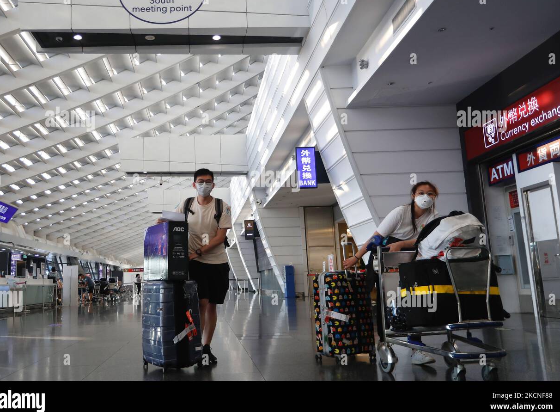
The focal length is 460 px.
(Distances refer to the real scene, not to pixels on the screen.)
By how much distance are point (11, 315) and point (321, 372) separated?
14.0 metres

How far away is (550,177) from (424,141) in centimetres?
223

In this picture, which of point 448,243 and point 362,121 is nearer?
point 448,243

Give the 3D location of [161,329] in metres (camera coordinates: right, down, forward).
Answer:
(-0.94, 0.98, 3.67)

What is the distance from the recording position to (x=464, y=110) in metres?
8.13

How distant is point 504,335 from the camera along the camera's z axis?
5.19 m

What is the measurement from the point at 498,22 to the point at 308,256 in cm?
1510

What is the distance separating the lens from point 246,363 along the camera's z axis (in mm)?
3867

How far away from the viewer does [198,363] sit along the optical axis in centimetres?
384

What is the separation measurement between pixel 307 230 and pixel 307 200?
2082mm

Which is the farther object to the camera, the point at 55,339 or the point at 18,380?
the point at 55,339

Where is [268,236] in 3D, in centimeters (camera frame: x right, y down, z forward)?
(-50, 126, 1951)

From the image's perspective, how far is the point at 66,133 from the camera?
2062 centimetres

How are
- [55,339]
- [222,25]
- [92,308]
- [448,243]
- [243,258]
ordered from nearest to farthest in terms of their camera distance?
[448,243]
[55,339]
[222,25]
[92,308]
[243,258]

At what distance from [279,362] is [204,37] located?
5824 millimetres

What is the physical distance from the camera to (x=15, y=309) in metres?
14.6

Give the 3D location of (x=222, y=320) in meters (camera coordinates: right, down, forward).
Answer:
(-1.10, 2.17, 8.79)

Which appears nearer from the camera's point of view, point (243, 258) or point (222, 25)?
point (222, 25)

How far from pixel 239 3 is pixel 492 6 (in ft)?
13.6

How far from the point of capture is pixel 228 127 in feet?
92.6

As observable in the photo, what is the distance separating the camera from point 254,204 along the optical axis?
65.9 ft

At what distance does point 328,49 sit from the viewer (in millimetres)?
7486

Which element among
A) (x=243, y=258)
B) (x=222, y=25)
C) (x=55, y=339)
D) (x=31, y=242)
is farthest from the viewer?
(x=31, y=242)
